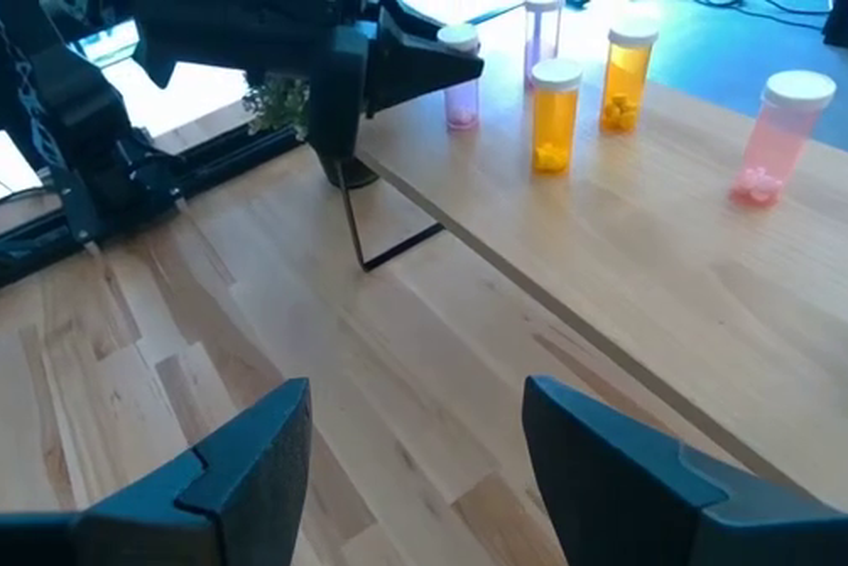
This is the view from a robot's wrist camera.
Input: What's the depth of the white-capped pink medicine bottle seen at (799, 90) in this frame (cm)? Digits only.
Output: 24
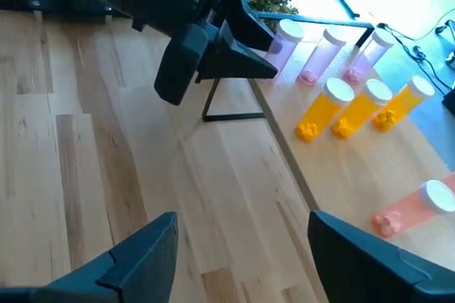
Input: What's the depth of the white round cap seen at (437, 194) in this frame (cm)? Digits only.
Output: 23
